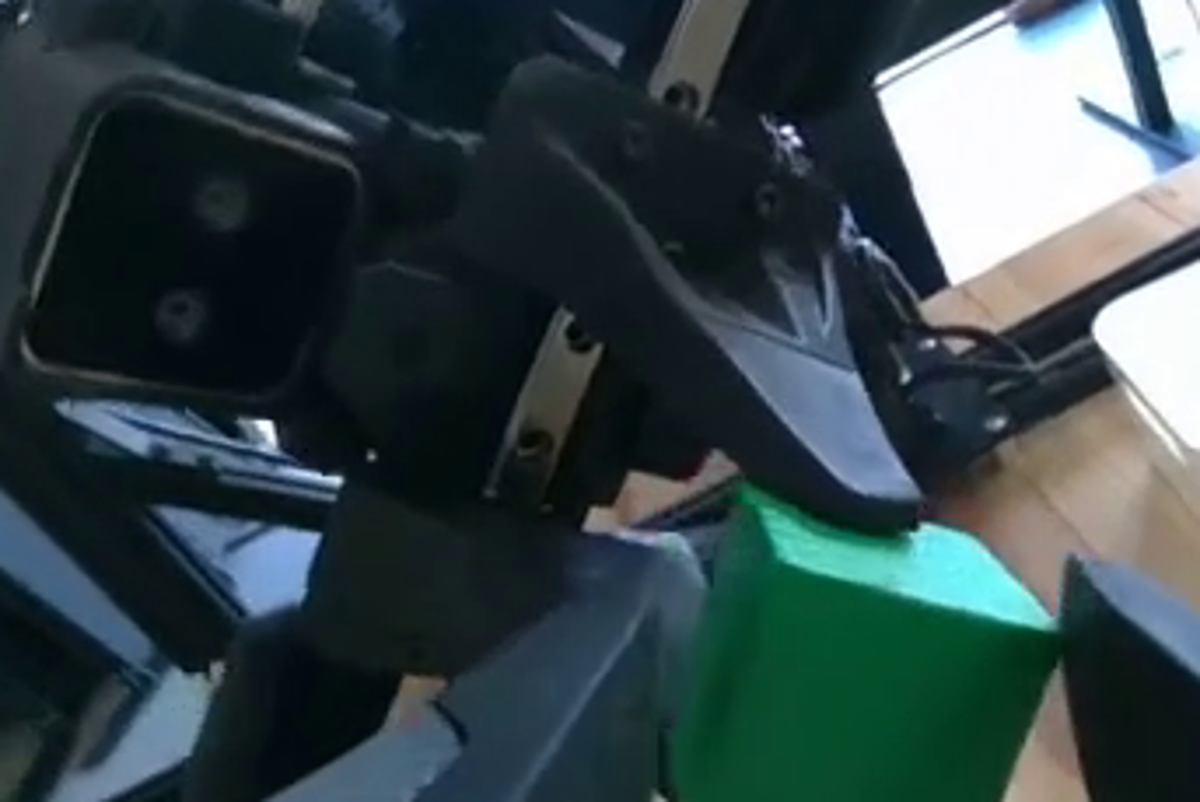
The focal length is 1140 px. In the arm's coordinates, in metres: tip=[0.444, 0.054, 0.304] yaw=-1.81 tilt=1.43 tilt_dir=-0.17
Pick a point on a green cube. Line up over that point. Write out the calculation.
Green cube: at (876, 646)
Where the gripper would land: (875, 601)
Offset right in the image ~ 0.000 m
Offset up in the image ~ -0.005 m
Image right, in the arm's axes = (cos(yaw), sin(yaw)) = (cos(-1.81), sin(-1.81)) = (-0.237, -0.972)
Image up, in the arm's axes = (-sin(yaw), cos(yaw)) = (0.972, -0.237)
Move = offset right * image right + offset up * image up = 0.000 * (-0.237, -0.972) + (-0.005) * (0.972, -0.237) = (-0.005, 0.001) m
Goal = tip + move = (0.444, 0.054) + (-0.005, 0.001) = (0.439, 0.055) m
Length of the move = sqrt((-0.005)**2 + 0.001**2) = 0.005 m
Already lined up (within 0.02 m)? 0.005 < 0.02, so yes
